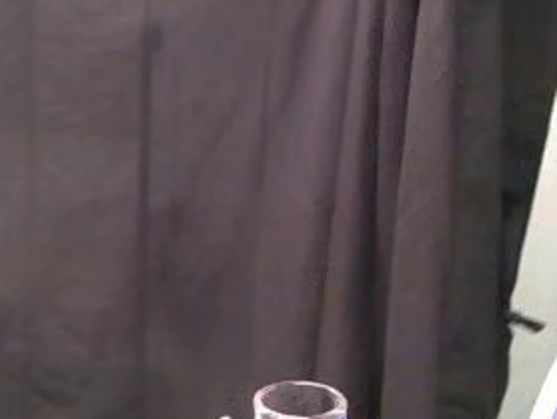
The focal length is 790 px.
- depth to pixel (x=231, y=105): 1.24 m
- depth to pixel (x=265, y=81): 1.23 m
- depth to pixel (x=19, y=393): 1.28 m
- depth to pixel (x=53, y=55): 1.25 m
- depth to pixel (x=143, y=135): 1.24 m
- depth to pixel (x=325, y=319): 1.09 m
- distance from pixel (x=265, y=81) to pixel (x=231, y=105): 0.07 m
